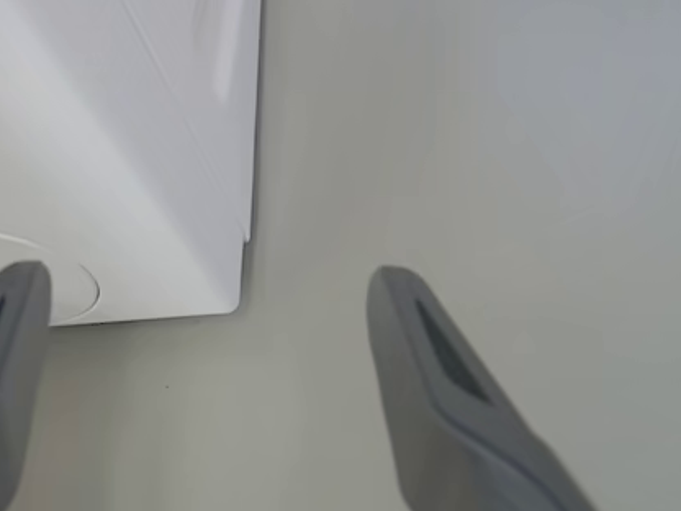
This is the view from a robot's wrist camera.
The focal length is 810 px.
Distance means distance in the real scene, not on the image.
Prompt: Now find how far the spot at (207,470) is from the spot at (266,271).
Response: About 3.9 inches.

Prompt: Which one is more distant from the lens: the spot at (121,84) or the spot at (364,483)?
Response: The spot at (364,483).

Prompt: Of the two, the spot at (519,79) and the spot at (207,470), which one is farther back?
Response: The spot at (519,79).

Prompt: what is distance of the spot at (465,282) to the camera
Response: About 15.4 inches.

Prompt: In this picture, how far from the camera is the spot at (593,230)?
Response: About 15.4 inches.

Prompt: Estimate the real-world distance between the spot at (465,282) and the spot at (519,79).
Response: About 4.7 inches.

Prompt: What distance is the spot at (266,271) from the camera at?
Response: About 16.2 inches.

